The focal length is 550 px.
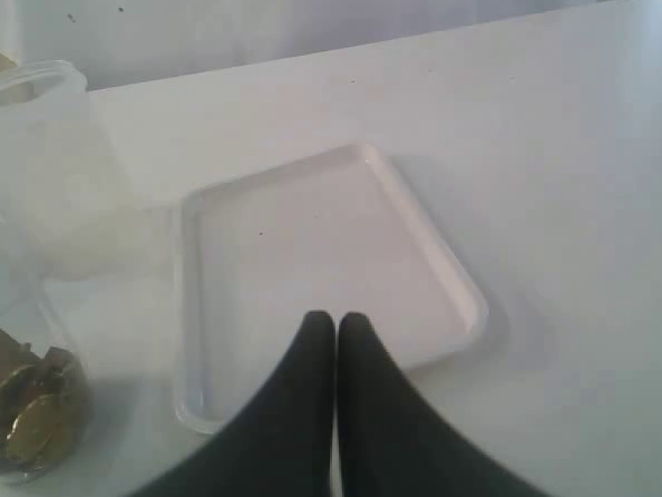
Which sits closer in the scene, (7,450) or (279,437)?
(279,437)

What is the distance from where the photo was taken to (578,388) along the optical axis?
0.299m

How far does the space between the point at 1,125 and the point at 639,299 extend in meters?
0.395

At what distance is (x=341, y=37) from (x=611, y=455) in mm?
547

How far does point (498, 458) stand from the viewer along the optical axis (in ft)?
0.917

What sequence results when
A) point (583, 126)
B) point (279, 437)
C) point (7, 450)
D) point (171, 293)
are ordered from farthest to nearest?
1. point (583, 126)
2. point (171, 293)
3. point (7, 450)
4. point (279, 437)

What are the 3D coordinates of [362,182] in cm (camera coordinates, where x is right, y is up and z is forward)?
(2.7, 5.6, 46.3)

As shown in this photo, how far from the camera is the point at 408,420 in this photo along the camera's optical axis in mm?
78

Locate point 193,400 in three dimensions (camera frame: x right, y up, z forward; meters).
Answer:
(-0.082, -0.091, 0.334)

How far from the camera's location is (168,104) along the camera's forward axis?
63.5cm

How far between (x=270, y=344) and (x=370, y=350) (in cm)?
26.0

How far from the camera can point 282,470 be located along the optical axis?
0.210ft

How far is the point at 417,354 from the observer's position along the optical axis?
1.082 feet

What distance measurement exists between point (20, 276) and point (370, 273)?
0.224 metres

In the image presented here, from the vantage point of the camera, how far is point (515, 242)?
0.385 m

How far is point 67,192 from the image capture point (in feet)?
1.234

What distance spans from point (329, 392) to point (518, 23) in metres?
0.662

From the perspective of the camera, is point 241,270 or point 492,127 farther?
point 492,127

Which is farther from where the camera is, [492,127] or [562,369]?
[492,127]

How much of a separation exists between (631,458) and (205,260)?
300 millimetres

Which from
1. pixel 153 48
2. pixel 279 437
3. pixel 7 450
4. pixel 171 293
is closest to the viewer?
pixel 279 437

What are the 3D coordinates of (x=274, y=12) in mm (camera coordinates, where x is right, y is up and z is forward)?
(-67, 279, 640)

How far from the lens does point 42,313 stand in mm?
351
